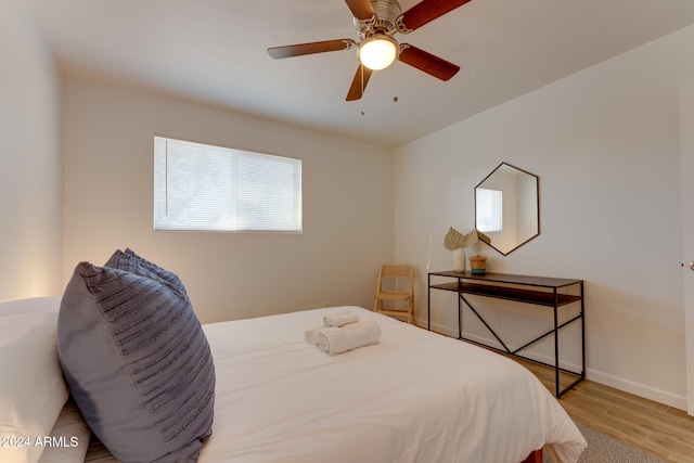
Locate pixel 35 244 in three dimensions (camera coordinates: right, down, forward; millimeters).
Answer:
(-1910, 80, 1847)

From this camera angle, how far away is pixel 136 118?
2641mm

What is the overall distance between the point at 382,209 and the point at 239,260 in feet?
6.62

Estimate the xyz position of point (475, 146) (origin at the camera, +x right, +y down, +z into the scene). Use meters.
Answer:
(1.38, -0.91, 3.23)

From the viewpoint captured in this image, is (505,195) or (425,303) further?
(425,303)

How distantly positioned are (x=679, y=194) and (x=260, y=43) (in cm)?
294

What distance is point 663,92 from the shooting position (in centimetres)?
205

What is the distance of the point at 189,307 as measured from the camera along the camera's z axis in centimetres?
105

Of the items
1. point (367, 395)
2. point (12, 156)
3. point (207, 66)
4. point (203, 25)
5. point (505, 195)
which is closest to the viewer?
point (367, 395)

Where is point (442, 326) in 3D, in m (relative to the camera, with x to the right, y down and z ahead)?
(1.14, 1.13, 3.57)

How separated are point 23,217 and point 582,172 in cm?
379

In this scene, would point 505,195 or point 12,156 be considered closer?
point 12,156

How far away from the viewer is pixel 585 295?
94.8 inches

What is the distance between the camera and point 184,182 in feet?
9.47

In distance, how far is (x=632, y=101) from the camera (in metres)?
2.18

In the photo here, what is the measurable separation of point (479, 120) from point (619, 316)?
212 cm

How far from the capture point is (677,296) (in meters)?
1.98

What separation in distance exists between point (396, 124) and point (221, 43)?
1.97m

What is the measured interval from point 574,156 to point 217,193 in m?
3.23

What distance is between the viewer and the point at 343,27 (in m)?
1.90

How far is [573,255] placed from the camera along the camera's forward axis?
248 centimetres

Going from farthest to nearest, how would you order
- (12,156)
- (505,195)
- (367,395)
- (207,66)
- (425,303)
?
(425,303) → (505,195) → (207,66) → (12,156) → (367,395)

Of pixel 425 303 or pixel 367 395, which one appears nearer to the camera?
pixel 367 395
